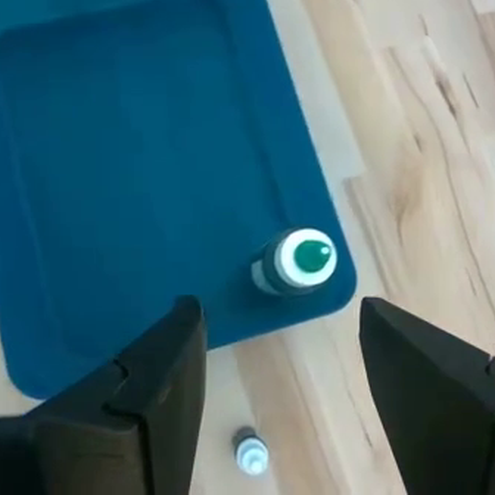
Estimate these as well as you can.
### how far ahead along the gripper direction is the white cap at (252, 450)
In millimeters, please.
115 millimeters

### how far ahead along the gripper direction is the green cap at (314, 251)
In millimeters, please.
111 millimeters

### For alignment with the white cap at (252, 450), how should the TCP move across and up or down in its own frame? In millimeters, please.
3 millimeters to the left, then 155 millimeters down

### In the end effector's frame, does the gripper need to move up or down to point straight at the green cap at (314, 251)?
down

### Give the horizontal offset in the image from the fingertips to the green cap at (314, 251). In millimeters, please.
24 millimeters to the right

